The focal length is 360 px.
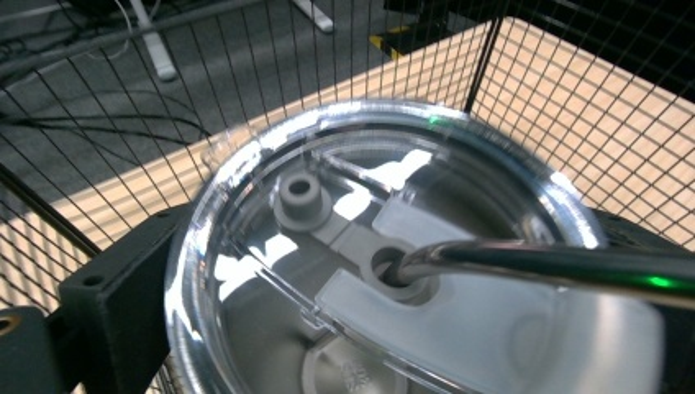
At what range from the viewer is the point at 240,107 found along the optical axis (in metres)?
1.38

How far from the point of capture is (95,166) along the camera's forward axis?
3.865 ft

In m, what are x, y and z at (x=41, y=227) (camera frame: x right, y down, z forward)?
(-0.244, 0.024, 0.282)

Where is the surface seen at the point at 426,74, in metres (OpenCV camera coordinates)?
(0.090, -0.140, 0.405)

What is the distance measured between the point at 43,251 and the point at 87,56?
169.6 cm

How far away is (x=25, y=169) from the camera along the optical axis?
45.62 inches

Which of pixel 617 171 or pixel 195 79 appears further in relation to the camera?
pixel 195 79

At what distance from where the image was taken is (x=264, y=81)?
4.833 ft

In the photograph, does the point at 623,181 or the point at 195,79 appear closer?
the point at 623,181

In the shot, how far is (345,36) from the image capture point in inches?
62.30

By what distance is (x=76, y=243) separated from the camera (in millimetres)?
195

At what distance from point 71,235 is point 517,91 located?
398mm

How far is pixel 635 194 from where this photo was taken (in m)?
0.33

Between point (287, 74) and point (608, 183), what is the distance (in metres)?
1.35

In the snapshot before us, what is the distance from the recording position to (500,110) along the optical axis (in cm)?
36.9

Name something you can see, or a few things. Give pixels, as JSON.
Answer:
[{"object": "metal straw", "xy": [556, 265]}]

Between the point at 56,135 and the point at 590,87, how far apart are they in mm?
1569

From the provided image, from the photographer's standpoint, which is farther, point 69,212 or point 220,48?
point 220,48
